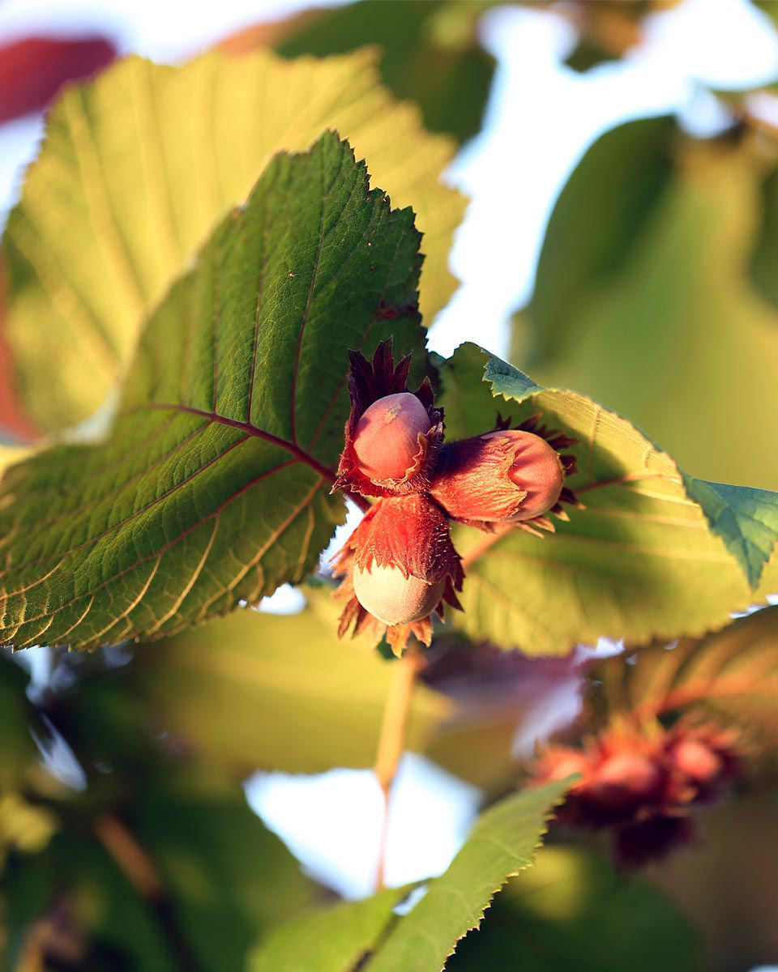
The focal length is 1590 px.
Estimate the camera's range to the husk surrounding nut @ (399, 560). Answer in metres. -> It's about 0.274 m away.
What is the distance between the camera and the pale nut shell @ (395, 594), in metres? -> 0.275 m from the camera.
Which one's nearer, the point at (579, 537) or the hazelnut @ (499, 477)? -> The closer one is the hazelnut @ (499, 477).
